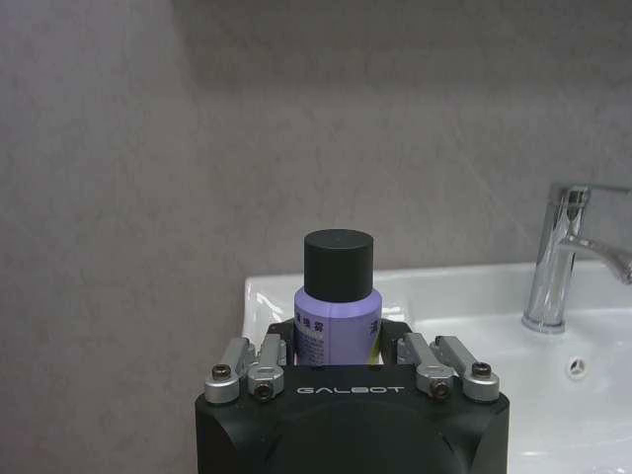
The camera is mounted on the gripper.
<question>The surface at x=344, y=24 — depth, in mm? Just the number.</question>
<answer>470</answer>
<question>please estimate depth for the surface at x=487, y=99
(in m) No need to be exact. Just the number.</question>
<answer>0.51</answer>
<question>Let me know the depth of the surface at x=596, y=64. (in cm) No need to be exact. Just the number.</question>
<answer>52</answer>
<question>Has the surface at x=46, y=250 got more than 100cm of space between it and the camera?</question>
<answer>no</answer>
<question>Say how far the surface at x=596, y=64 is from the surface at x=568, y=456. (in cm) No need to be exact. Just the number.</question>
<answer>50</answer>
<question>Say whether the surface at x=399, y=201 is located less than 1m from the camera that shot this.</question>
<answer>yes</answer>
